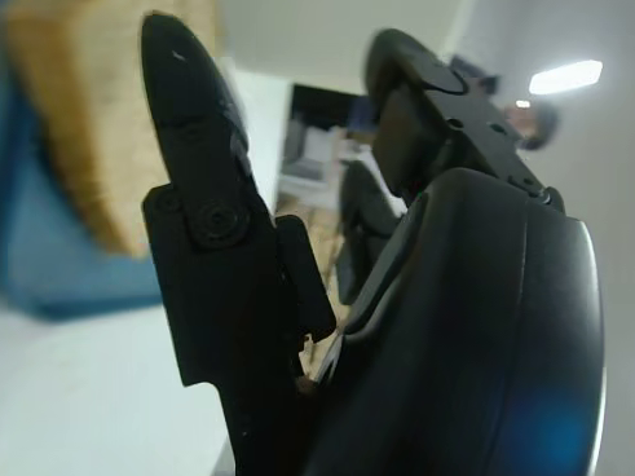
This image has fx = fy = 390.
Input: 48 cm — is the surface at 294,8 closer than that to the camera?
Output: Yes.
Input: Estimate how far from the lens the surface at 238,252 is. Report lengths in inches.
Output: 3 in or so.
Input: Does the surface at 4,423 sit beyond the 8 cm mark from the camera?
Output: Yes.
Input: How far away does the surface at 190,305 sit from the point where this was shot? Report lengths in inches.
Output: 3 in from the camera.
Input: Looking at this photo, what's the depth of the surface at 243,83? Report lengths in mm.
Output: I'd estimate 333 mm.
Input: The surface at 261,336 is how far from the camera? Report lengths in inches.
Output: Depth: 3 in.
